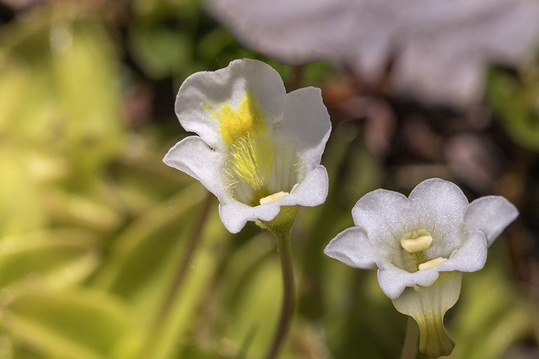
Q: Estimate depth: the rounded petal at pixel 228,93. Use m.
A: Approximately 0.083 m.
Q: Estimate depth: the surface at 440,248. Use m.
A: Approximately 0.082 m.
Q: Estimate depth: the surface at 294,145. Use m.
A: Approximately 0.084 m.
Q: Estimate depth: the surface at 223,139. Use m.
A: Approximately 0.085 m.
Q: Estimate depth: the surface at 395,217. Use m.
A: Approximately 0.079 m.
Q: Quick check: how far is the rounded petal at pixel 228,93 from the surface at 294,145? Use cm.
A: I'd say 0.9 cm.
